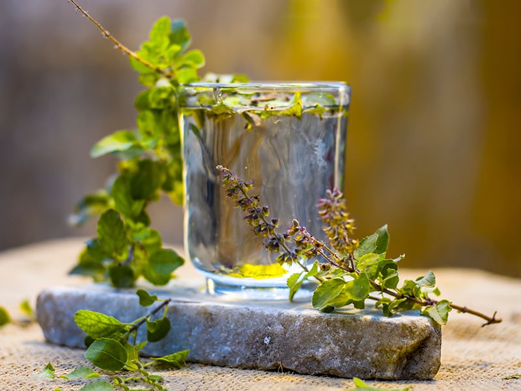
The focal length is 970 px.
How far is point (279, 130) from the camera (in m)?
0.434
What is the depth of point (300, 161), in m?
0.438
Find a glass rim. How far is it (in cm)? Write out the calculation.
Pixel: (273, 85)
Edges: (182, 85), (350, 86)
Apparent size = √((350 − 182)² + (86 − 85)²) = 168 px
Physical size ≈ 7.4 cm
Distance = focal length × physical size ÷ apparent size = 970 × 7.4 ÷ 168 = 42.7 cm
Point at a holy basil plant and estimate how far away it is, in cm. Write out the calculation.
Pixel: (141, 167)
Edges: (114, 285), (176, 21)
Apparent size = √((176 − 114)² + (285 − 21)²) = 271 px
Physical size ≈ 13.5 cm
Distance = focal length × physical size ÷ apparent size = 970 × 13.5 ÷ 271 = 48.3 cm
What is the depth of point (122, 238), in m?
0.471
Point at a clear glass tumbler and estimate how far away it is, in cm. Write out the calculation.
Pixel: (266, 158)
Edges: (219, 293), (286, 84)
Apparent size = √((286 − 219)² + (293 − 84)²) = 219 px
Physical size ≈ 9.9 cm
Distance = focal length × physical size ÷ apparent size = 970 × 9.9 ÷ 219 = 43.8 cm
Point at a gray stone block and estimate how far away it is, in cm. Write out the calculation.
Pixel: (261, 333)
Edges: (36, 307), (437, 353)
Apparent size = √((437 − 36)² + (353 − 307)²) = 404 px
Physical size ≈ 17.2 cm
Distance = focal length × physical size ÷ apparent size = 970 × 17.2 ÷ 404 = 41.3 cm
